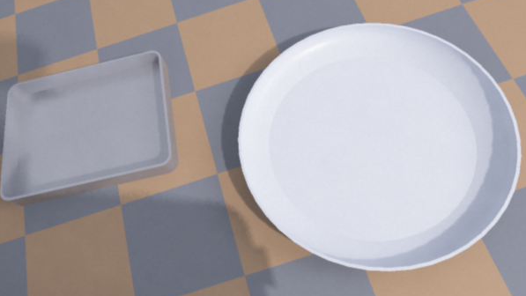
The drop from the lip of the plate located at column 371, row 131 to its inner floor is 12 mm.
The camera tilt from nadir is 24°.
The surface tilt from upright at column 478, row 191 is 68°.
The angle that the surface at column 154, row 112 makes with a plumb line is 90°.
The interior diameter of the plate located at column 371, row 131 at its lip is 139 mm.
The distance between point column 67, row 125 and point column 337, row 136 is 169 mm.
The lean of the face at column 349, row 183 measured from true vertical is 90°.
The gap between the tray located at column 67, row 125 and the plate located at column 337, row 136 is 39 mm.
